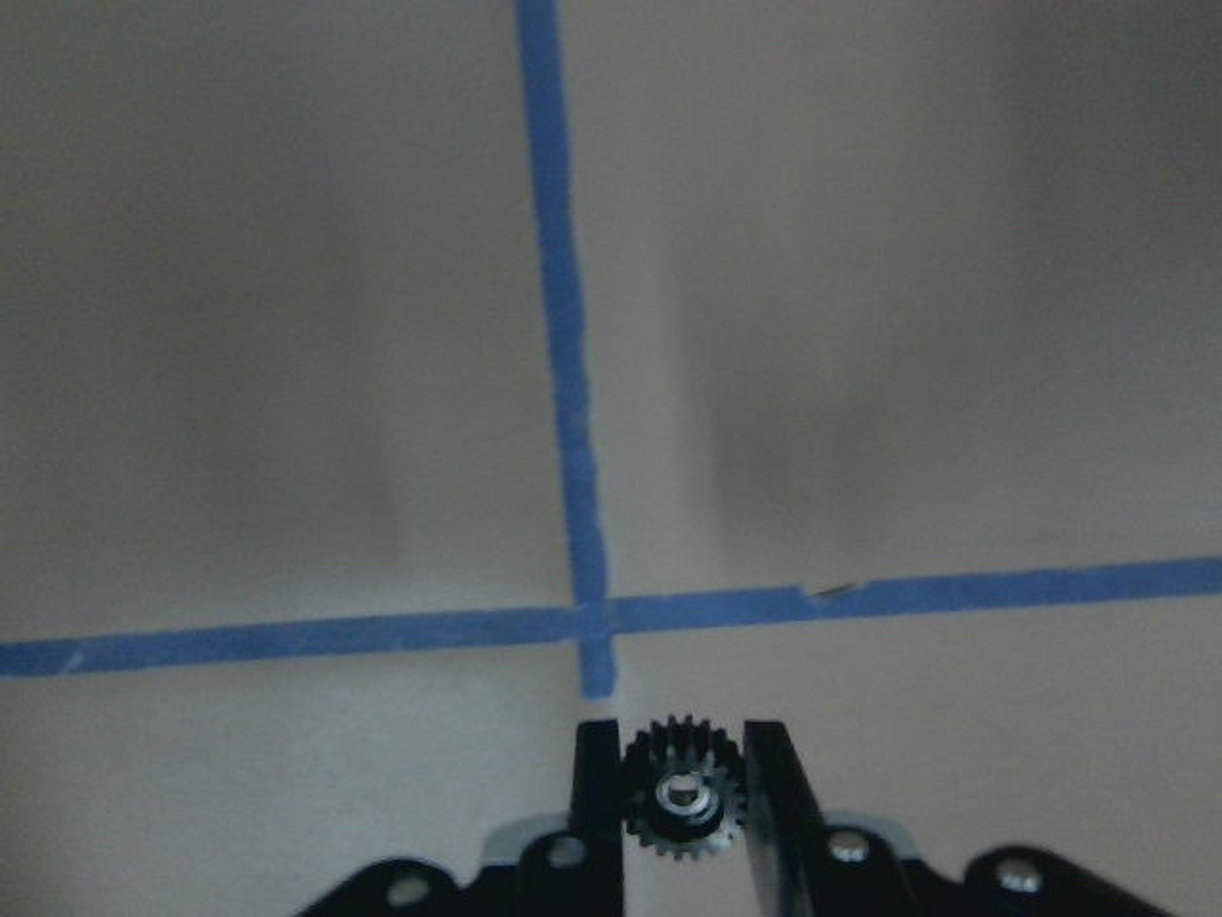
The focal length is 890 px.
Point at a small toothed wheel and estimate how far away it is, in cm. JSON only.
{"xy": [684, 803], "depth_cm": 14.1}
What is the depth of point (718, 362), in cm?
22.2
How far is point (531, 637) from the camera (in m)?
0.234
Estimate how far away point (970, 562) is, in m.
0.229
